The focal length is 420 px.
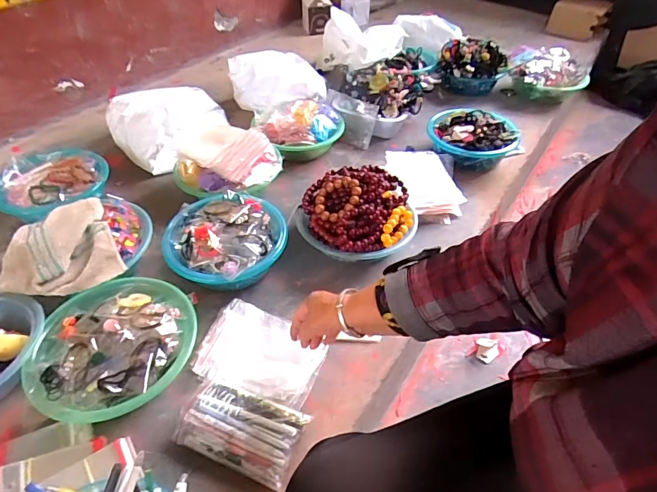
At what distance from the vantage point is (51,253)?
68.5 centimetres

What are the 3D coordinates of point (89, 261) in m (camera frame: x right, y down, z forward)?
(-0.396, 0.025, 0.693)

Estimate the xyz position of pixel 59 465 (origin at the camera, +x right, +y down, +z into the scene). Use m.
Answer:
(-0.353, 0.289, 0.549)

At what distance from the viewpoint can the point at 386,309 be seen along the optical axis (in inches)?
19.15

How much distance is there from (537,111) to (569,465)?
4.348ft

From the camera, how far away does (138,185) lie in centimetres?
101.5

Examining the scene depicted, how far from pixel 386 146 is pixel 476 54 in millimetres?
456

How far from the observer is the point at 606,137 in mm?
1537

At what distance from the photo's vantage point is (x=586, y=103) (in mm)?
1669

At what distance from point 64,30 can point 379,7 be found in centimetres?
137.1

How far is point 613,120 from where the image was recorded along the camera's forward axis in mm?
1616

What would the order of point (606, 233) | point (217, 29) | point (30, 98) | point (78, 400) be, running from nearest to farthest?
point (606, 233), point (78, 400), point (30, 98), point (217, 29)

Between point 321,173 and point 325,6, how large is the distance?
103.8cm

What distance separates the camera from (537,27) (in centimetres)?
184.6

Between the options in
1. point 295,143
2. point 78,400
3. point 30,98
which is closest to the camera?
point 78,400

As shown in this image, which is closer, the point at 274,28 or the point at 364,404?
the point at 364,404

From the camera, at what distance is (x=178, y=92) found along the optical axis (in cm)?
119.9

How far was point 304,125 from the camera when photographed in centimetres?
104.3

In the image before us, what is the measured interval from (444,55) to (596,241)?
4.057ft

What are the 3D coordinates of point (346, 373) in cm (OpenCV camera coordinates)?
(2.9, 20.4, 66.7)

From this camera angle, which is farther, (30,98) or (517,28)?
(517,28)

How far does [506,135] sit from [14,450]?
1.124m
